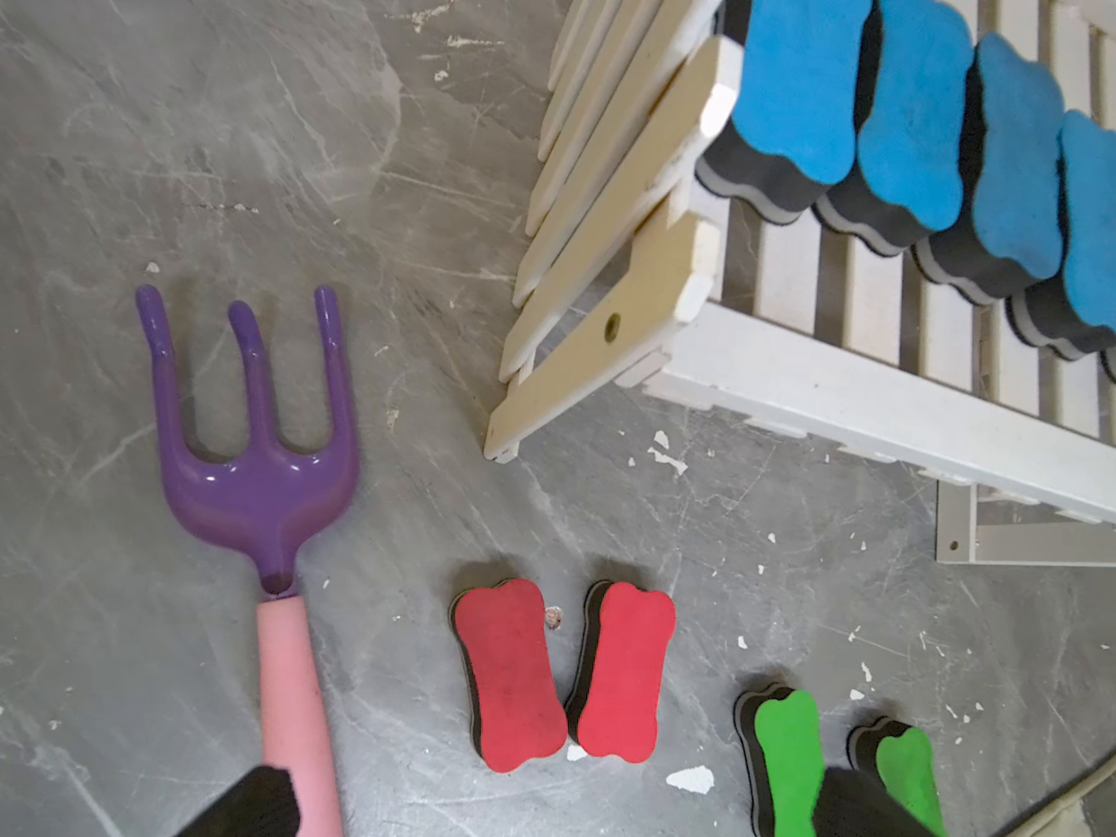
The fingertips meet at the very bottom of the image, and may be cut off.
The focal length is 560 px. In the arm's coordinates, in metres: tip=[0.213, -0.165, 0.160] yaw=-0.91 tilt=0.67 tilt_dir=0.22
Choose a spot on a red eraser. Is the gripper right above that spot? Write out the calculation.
Red eraser: pixel (518, 716)
Spot straight below the gripper: (430, 656)
Error right in the picture ~ 0.034 m
Error up in the picture ~ -0.021 m
Picture right, in the arm's axes = (cos(yaw), sin(yaw)) = (cos(-0.91), sin(-0.91)) = (0.614, -0.790)
Picture up, in the arm's axes = (-sin(yaw), cos(yaw)) = (0.790, 0.614)
Move = error right * picture right + error up * picture up = 0.034 * (0.614, -0.790) + (-0.021) * (0.790, 0.614) = (0.004, -0.040) m
New position = tip + move = (0.213, -0.165) + (0.004, -0.040) = (0.217, -0.205) m
Distance to move = sqrt(0.004**2 + (-0.040)**2) = 0.040 m
Lined up (within 0.02 m)? 0.040 >= 0.02, so no
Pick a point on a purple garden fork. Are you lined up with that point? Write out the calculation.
Purple garden fork: pixel (251, 505)
Spot straight below the gripper: (430, 656)
Error right in the picture ~ -0.072 m
Error up in the picture ~ 0.060 m
Picture right, in the arm's axes = (cos(yaw), sin(yaw)) = (cos(-0.91), sin(-0.91)) = (0.614, -0.790)
Picture up, in the arm's axes = (-sin(yaw), cos(yaw)) = (0.790, 0.614)
Move = error right * picture right + error up * picture up = -0.072 * (0.614, -0.790) + 0.060 * (0.790, 0.614) = (0.003, 0.094) m
New position = tip + move = (0.213, -0.165) + (0.003, 0.094) = (0.216, -0.071) m
Distance to move = sqrt(0.003**2 + 0.094**2) = 0.094 m
Lined up (within 0.02 m)? 0.094 >= 0.02, so no
